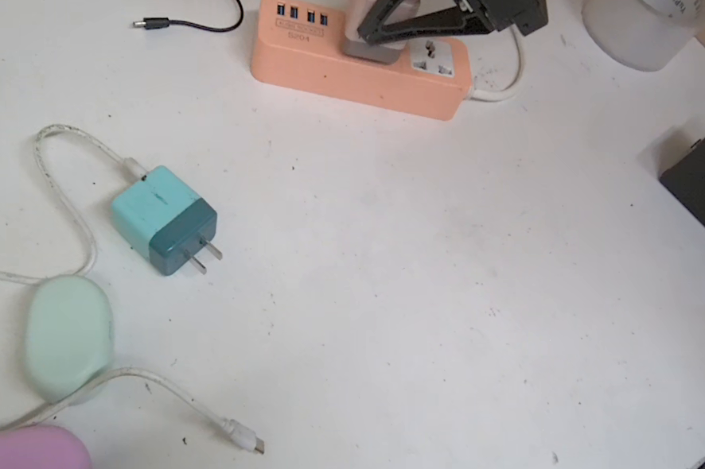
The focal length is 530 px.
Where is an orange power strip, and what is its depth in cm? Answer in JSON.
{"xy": [423, 84], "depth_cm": 37.5}
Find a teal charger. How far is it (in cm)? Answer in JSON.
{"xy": [164, 216], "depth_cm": 28.6}
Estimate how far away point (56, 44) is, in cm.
35.1
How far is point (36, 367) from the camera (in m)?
0.244
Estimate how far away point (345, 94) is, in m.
0.384
